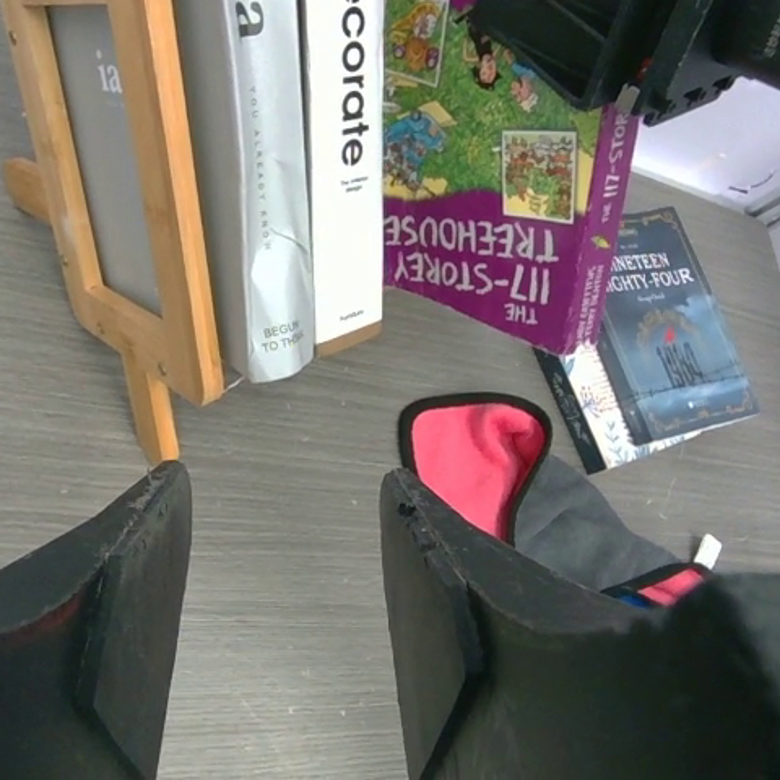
sideways offset the grey book @ (x=239, y=36) vs gripper
Tell me briefly. 17 millimetres to the left or so.
Measure the sideways offset of the floral book @ (x=507, y=163) from the jaws. Tell me briefly. 97 millimetres to the right to line up with the floral book @ (x=507, y=163).
how far ahead of the gripper tips is the floral book @ (x=507, y=163) along its axis
Tell me briefly. 193 millimetres forward.
What advance is still needed to bring the fingertips level with the grey book @ (x=239, y=36)? Tell me briefly. Approximately 182 millimetres.
